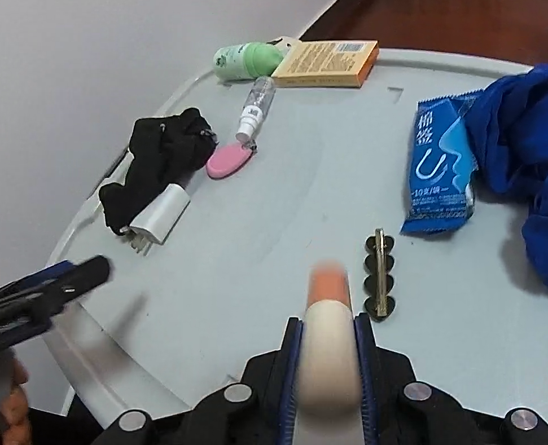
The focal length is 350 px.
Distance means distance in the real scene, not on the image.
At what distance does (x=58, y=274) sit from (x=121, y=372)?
0.112m

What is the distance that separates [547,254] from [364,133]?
0.609 feet

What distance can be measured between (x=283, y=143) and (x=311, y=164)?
0.149 ft

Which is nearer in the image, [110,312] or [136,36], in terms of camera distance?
[110,312]

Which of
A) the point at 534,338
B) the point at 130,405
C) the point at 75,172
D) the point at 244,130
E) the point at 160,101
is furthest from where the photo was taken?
the point at 160,101

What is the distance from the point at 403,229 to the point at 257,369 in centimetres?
15.9

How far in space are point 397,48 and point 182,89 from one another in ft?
2.944

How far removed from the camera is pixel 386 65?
1.078 ft

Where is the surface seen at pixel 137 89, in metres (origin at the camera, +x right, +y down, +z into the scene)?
(-0.299, -0.284, 0.670)

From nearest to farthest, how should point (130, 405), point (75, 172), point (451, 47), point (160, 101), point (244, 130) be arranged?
point (130, 405) < point (244, 130) < point (75, 172) < point (160, 101) < point (451, 47)

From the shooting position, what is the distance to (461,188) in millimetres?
195

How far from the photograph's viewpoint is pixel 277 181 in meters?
0.296

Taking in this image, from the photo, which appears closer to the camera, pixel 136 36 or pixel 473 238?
pixel 473 238

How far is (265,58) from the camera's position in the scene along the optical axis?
0.381m

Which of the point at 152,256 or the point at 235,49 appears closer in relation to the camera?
the point at 152,256

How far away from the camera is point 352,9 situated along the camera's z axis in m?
1.286

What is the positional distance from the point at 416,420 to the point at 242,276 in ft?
0.648

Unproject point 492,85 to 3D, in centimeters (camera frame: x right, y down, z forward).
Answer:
(13.7, -9.3, 18.0)

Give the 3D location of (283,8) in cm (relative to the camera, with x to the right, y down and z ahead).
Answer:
(0.4, -69.4, 97.5)

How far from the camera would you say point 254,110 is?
0.334m

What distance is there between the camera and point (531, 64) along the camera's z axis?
30.59 inches

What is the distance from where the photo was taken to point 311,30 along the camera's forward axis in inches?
43.71

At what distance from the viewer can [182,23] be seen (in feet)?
2.319
